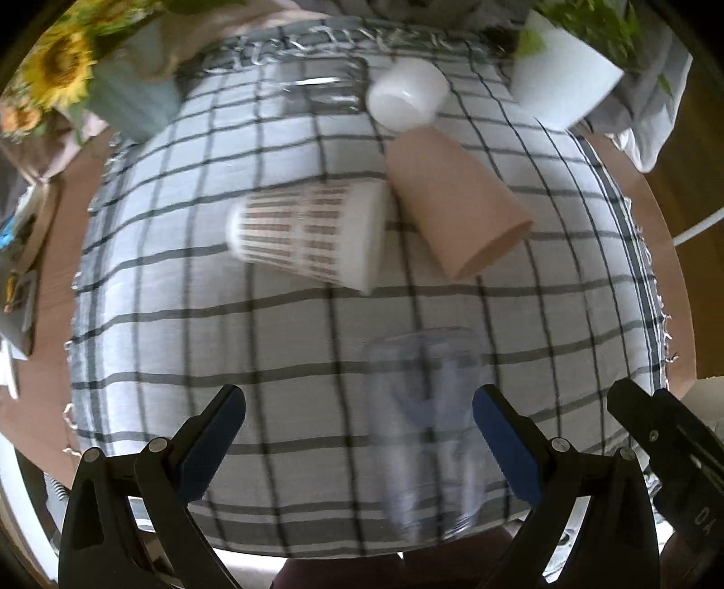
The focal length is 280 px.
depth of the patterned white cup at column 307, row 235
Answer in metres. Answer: I'd estimate 0.147 metres.
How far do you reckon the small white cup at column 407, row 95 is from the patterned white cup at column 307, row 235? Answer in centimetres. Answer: They're about 16.3 centimetres apart.
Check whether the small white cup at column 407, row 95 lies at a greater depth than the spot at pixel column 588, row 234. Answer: No.
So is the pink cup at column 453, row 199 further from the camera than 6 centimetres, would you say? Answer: Yes.
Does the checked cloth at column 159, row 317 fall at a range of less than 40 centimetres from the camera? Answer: Yes.
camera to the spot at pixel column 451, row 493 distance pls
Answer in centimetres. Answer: Depth: 16.6 centimetres.
